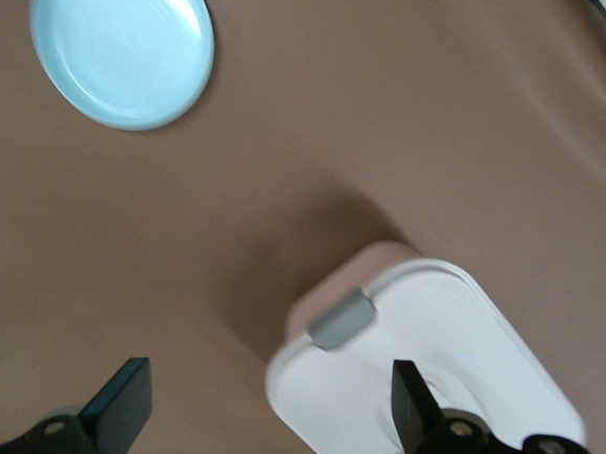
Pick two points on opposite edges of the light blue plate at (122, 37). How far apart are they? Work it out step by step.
Physical size ≈ 18.7 cm
Edge pixels: (36, 49), (213, 49)
Size in pixels = 213 − 36 = 177 px
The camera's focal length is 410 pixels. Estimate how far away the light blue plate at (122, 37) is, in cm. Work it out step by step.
Distance = focal length × physical size / size in pixels = 410 × 18.7 / 177 = 43.3 cm
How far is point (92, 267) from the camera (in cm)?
52.0
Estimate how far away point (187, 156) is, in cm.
48.5
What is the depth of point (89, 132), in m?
0.472
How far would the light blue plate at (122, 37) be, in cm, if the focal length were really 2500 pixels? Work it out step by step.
Distance = focal length × physical size / size in pixels = 2500 × 18.7 / 177 = 264.1 cm
